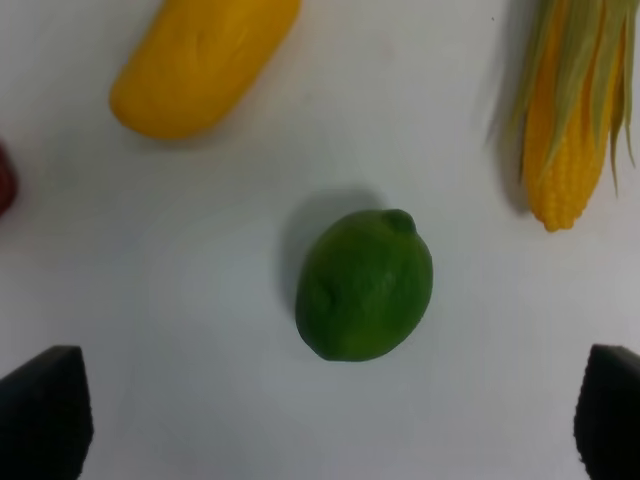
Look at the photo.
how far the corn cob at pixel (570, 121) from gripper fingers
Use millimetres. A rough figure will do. 196 mm.
